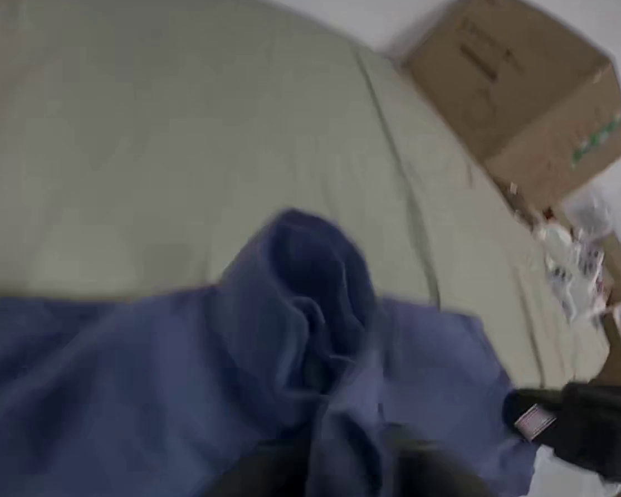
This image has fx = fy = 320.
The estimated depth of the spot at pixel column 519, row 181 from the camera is 83 cm.
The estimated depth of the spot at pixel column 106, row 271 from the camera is 16 cm.
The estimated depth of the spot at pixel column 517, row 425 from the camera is 15 cm.
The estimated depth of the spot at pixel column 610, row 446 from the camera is 9 cm.
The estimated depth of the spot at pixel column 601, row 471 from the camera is 9 cm.
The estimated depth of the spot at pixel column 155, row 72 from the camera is 30 cm.
